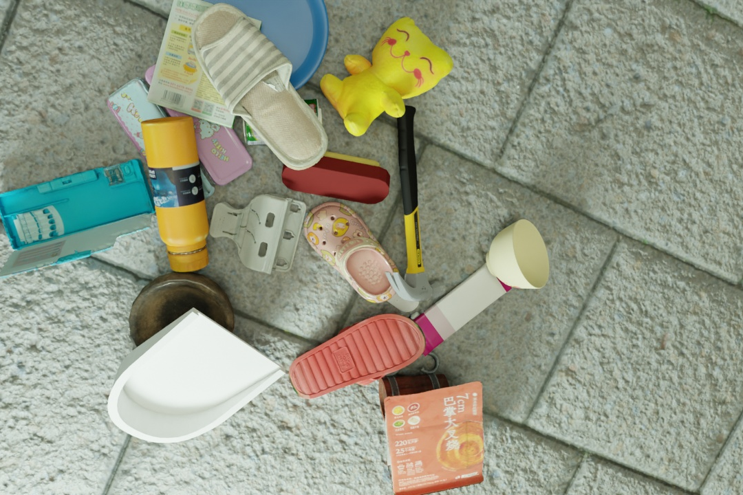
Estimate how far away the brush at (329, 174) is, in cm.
101.4
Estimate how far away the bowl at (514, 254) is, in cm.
106.6
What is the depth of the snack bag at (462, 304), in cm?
110.2
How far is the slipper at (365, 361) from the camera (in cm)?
107.3
